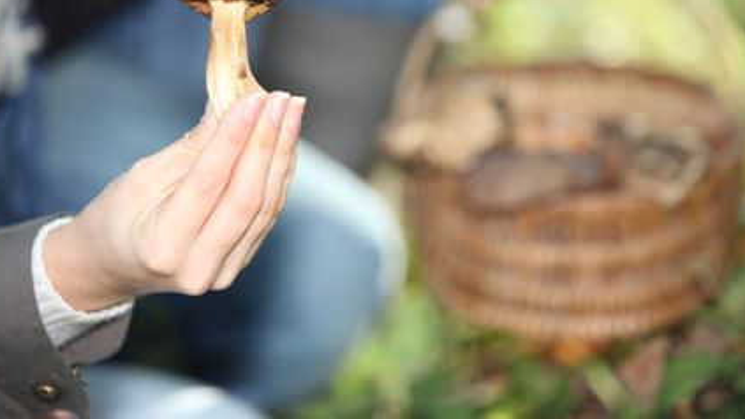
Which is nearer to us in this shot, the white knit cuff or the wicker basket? the white knit cuff
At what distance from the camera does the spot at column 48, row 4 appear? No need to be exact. approximately 4ft
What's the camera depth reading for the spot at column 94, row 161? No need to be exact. approximately 4ft
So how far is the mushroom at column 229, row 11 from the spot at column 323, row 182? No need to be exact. approximately 2ft
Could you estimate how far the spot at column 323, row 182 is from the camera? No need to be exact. approximately 4ft
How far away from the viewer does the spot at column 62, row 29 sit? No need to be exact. approximately 4ft
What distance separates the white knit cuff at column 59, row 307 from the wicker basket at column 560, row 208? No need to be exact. approximately 2ft
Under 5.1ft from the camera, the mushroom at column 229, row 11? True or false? true
